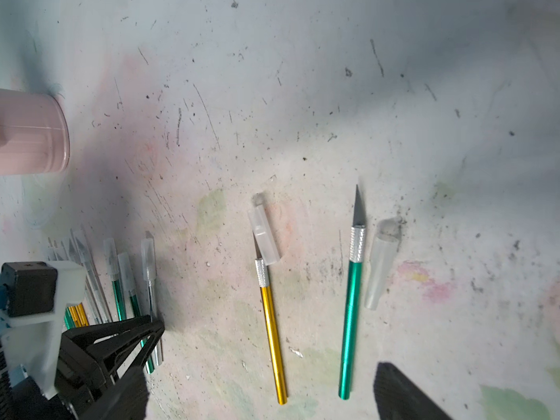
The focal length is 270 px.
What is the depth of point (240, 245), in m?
0.22
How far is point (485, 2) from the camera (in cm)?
11.5
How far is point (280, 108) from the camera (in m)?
0.17
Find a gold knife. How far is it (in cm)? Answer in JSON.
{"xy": [271, 327], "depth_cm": 20.9}
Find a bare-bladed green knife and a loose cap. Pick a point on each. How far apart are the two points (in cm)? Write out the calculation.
Bare-bladed green knife: at (350, 307), depth ≈ 17.0 cm
Loose cap: at (380, 265), depth ≈ 15.0 cm
Offset across the image ≈ 2.9 cm
Depth offset = 17.0 - 15.0 = 2.0 cm
Straight-line distance = sqrt(offset across the image^2 + depth offset^2) = sqrt(2.9^2 + 2.0^2) = 3.5 cm
